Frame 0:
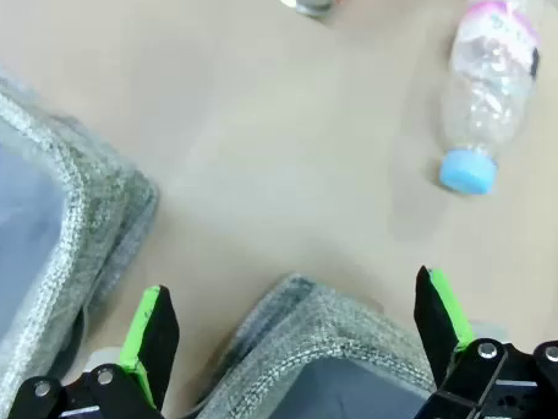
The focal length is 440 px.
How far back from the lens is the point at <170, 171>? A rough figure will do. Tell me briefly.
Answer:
Roughly 25 cm.
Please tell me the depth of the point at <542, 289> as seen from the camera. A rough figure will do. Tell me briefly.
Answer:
Maybe 27 cm.
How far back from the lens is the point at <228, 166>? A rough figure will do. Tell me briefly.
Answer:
Approximately 25 cm.
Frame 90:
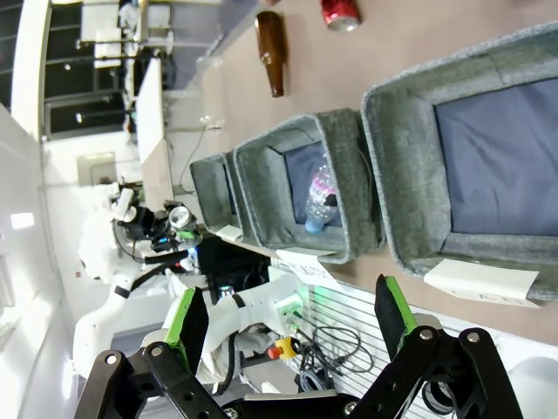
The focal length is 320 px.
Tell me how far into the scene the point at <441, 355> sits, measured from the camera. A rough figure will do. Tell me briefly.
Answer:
Looks like 9 cm.
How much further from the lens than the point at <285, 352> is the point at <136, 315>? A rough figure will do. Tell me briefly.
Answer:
Depth difference is 367 cm.
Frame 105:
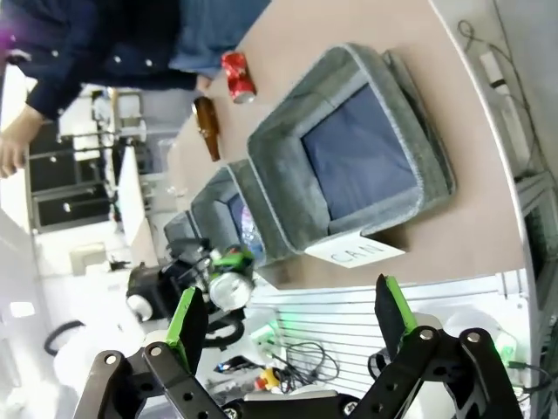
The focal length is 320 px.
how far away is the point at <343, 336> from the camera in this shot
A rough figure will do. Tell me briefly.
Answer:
Depth: 80 cm.
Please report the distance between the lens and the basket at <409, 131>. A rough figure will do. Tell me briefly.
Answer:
The basket at <409, 131> sits about 32 cm away.
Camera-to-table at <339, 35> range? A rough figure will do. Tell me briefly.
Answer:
Its depth is about 46 cm.
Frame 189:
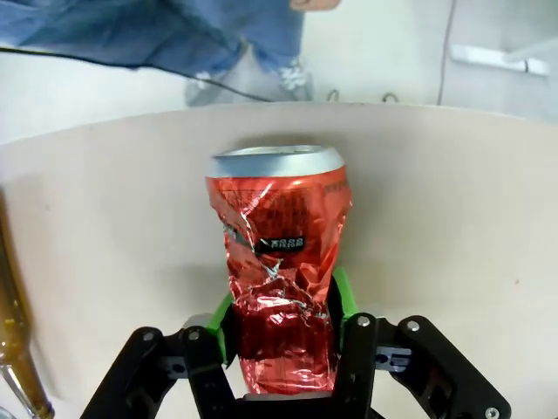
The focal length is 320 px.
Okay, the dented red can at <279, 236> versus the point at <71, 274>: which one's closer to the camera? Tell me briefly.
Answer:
the dented red can at <279, 236>
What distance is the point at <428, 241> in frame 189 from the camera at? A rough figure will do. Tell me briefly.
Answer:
Roughly 15 cm from the viewpoint.
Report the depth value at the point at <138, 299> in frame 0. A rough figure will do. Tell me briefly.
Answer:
Its depth is about 24 cm.
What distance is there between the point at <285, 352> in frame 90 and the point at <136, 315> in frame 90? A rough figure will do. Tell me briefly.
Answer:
Somewhere around 450 cm.
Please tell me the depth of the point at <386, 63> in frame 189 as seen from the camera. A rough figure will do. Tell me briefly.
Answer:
Roughly 79 cm from the viewpoint.
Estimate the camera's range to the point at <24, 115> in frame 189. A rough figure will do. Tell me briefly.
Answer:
The depth is 87 cm.
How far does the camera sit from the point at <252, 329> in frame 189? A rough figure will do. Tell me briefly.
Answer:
Roughly 12 cm from the viewpoint.
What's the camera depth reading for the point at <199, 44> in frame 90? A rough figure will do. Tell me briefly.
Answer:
326 cm.
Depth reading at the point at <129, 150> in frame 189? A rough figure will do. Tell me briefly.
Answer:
The point at <129, 150> in frame 189 sits about 15 cm away.
